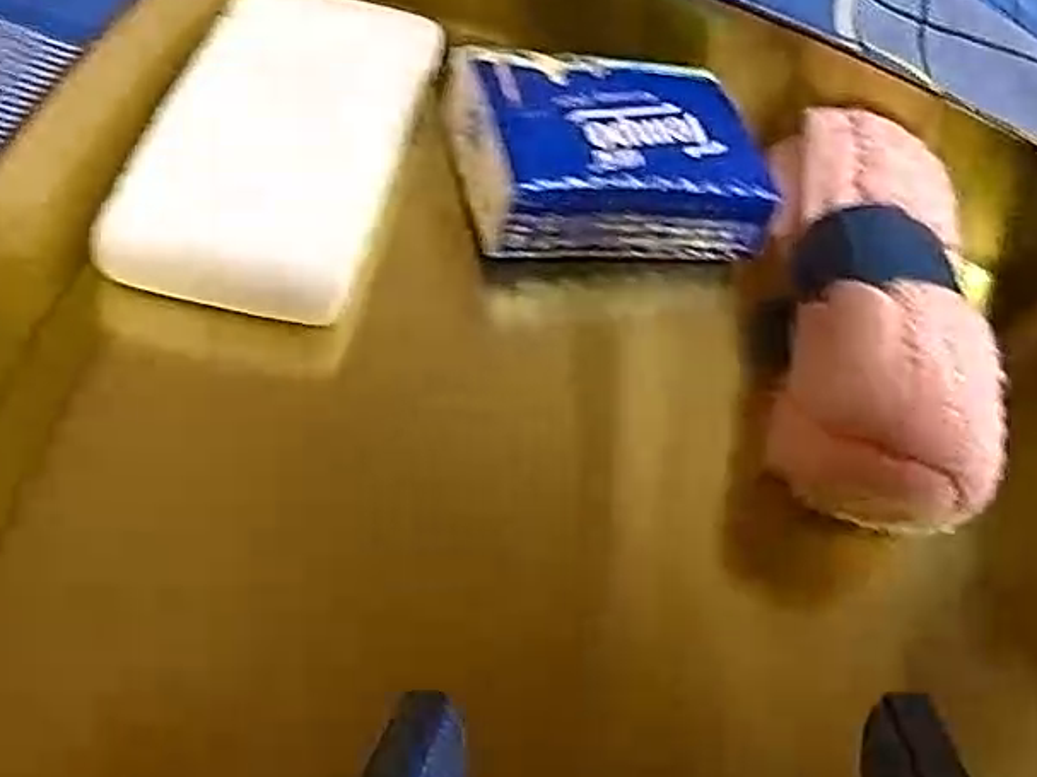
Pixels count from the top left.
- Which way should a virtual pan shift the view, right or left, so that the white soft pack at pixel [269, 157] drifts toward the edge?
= right
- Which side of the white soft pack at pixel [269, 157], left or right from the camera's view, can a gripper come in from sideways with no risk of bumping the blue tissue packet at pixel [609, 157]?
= left
